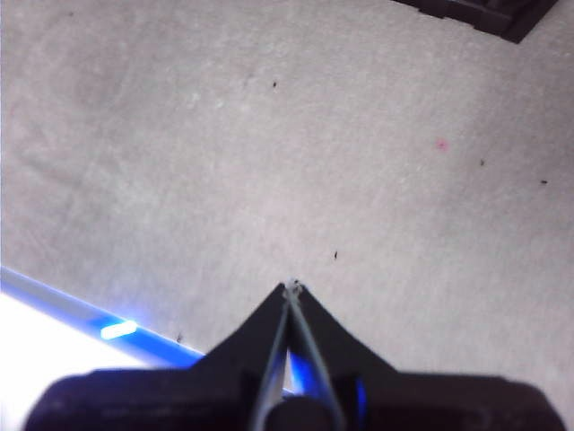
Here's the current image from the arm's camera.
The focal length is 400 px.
Question: Which object has the greater depth, the surface at (62, 109) or the surface at (259, 394)?
Answer: the surface at (62, 109)

Question: Roughly how far is the surface at (259, 394) from the surface at (229, 56) in the actual scene? (Unit: m)
Answer: about 0.356 m

Question: depth from camera for the surface at (331, 98)
(Unit: m)
Answer: about 0.367 m

Question: Please tell me the depth of the surface at (143, 299) as seen from the camera. (Unit: m)
Answer: about 0.380 m

Question: How far does the camera sit from the surface at (282, 33)? (Unit: m)
Answer: about 0.373 m

Question: Distance of the surface at (229, 56) from the lens? (Unit: m)
Answer: about 0.378 m

Question: What is the true 3D distance from the surface at (331, 98) to the surface at (143, 299)? (Unit: m)
Answer: about 0.254 m

